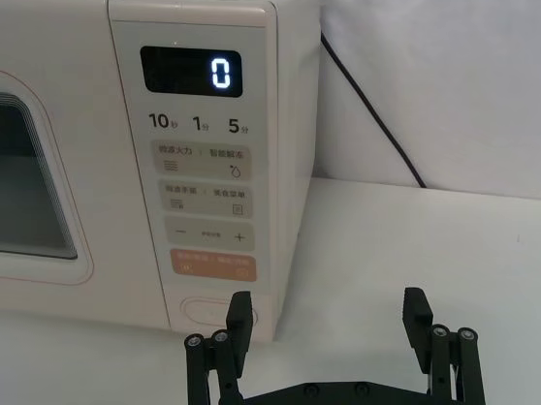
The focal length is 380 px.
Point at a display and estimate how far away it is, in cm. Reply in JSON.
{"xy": [190, 71], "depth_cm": 19.4}
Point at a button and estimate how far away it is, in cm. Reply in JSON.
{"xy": [223, 162], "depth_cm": 21.7}
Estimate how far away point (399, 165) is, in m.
0.528
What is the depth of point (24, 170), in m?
0.243
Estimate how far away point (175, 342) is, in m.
0.306
